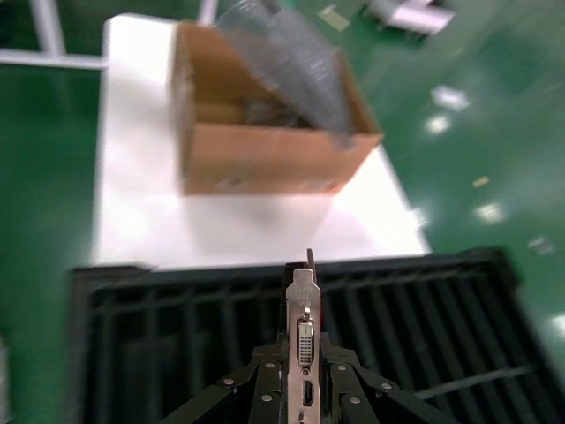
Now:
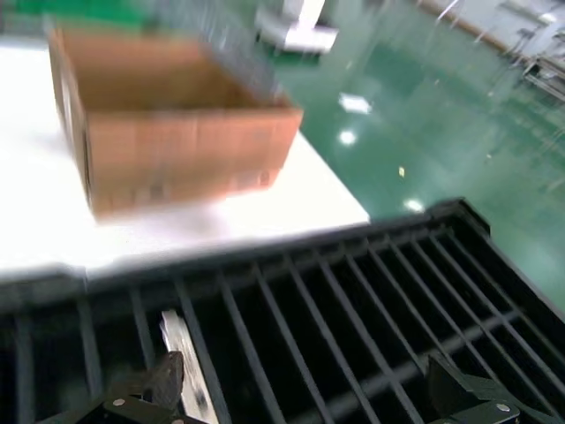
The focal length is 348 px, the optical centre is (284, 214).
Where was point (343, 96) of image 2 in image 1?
[441, 89]
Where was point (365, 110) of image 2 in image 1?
[458, 108]
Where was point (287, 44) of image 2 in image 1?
[393, 19]
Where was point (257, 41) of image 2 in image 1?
[362, 11]
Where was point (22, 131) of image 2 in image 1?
[139, 103]
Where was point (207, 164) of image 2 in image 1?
[282, 168]
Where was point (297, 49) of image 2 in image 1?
[404, 26]
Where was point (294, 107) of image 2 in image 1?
[375, 132]
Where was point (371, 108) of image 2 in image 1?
[466, 105]
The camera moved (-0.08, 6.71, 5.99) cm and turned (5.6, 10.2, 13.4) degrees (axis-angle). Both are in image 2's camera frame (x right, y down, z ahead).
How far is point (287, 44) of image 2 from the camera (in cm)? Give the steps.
Same point in image 1: (393, 19)
Lens distortion: small
With the camera's turn undone = (393, 19) rotated by (-5.6, -10.2, -13.4) degrees = (285, 55)
Shift in y = 55 - 44 = 11 px
Pixels from centre = 55 - 214 = -159 px
Depth = (focal length · move down - pixels from centre · move ahead) / shift = (348 · 6.71 - (-159) · 5.99) / 11 = (2335.08 - (-952.41)) / 11 = 3287.49 / 11 = 298.9 cm
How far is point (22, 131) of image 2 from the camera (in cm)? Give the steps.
Same point in image 1: (139, 103)
Lens distortion: small
With the camera's turn undone = (139, 103) rotated by (-5.6, -10.2, -13.4) degrees = (44, 177)
Shift in y = 177 - 131 = 46 px
Pixels from centre = 177 - 214 = -37 px
Depth = (focal length · move down - pixels from centre · move ahead) / shift = (348 · 6.71 - (-37) · 5.99) / 46 = (2335.08 - (-221.63)) / 46 = 2556.71 / 46 = 55.6 cm
